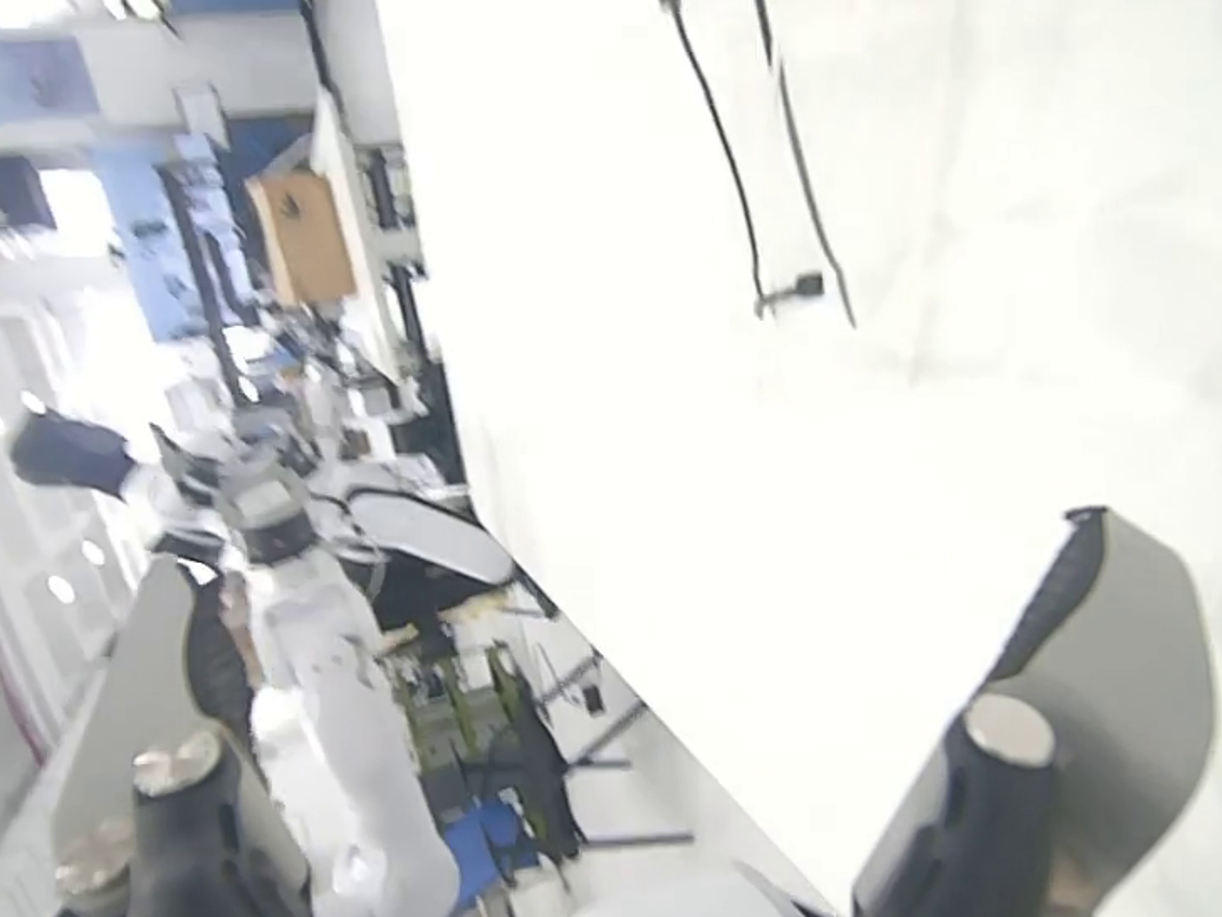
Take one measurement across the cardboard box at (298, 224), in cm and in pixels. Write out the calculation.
True size: about 29.9 cm
Opposite edges: (285, 174), (319, 302)
Size in the image = sqrt((319 - 285)^2 + (302 - 174)^2) = 132 px
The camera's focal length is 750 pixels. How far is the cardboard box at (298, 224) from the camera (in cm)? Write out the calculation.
Depth = focal length * true size / size in the image = 750 * 29.9 / 132 = 169.9 cm
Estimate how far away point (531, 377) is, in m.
0.537
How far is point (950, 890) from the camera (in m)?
0.068
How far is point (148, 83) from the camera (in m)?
4.028
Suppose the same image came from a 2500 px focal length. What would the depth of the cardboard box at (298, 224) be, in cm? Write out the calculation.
Depth = focal length * true size / size in the image = 2500 * 29.9 / 132 = 566.3 cm
